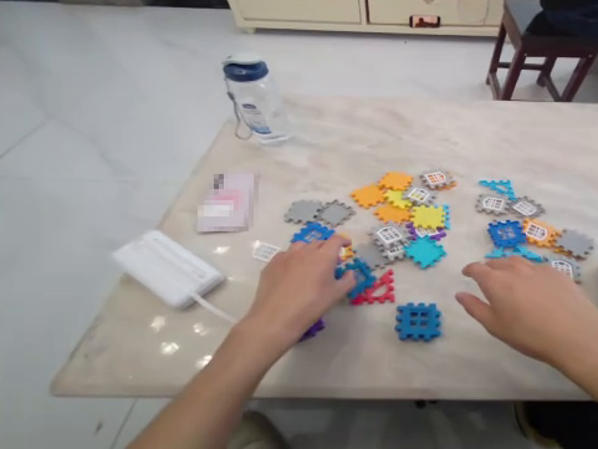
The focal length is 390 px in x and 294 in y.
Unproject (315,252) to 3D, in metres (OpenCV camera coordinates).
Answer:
(0.022, 0.040, 0.487)

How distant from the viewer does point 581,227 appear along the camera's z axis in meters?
0.54

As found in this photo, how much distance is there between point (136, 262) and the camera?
2.089ft

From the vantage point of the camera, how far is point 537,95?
1.39m

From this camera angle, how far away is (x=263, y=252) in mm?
639

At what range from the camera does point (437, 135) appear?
0.71m

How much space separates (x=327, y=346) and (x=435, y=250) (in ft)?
0.68

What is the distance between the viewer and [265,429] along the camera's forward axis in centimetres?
91.3

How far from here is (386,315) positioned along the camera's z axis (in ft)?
1.78

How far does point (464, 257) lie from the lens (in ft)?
1.83

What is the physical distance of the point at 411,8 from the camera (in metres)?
1.50

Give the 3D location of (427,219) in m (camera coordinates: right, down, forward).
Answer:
(0.197, -0.007, 0.605)

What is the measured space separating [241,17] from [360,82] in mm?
731

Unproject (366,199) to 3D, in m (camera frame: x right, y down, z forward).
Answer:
(0.109, -0.051, 0.656)
